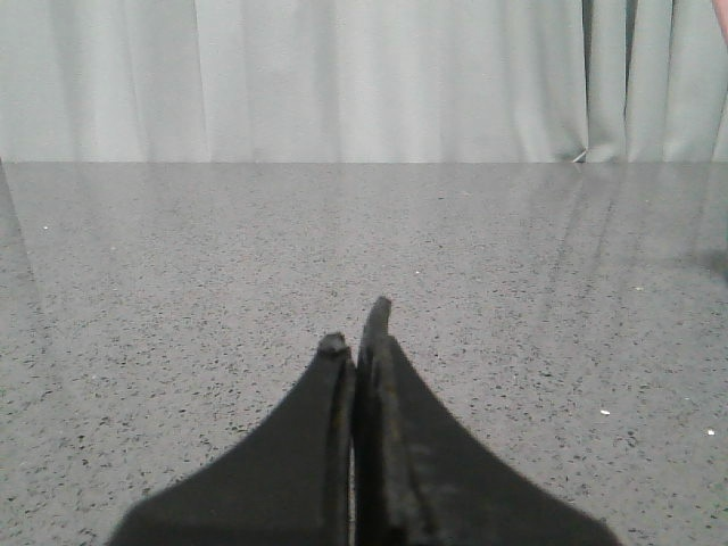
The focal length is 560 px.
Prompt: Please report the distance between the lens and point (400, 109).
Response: About 767 mm.

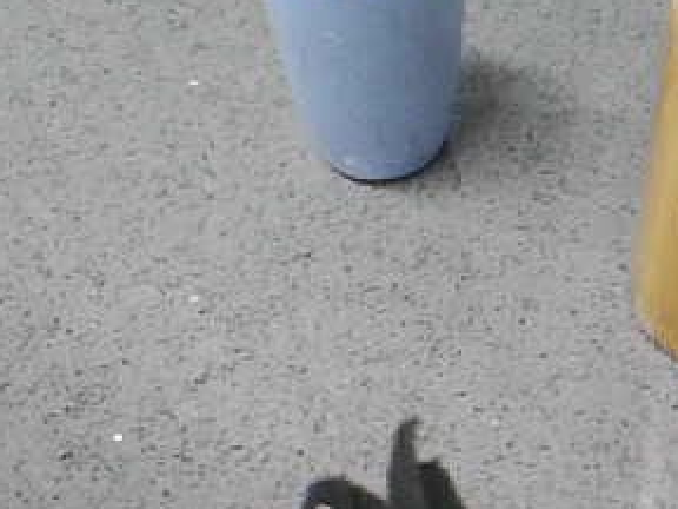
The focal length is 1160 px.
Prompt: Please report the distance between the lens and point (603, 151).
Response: About 470 mm.

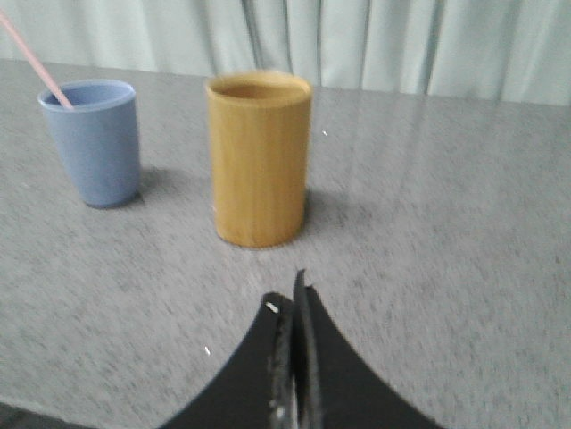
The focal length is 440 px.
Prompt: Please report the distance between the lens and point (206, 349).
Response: About 281 mm.

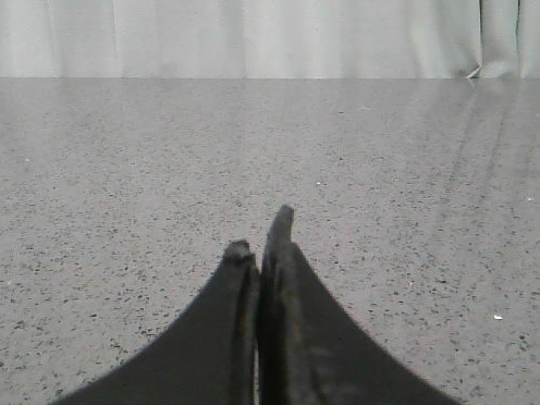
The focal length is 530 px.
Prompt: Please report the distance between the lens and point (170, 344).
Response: About 78 mm.

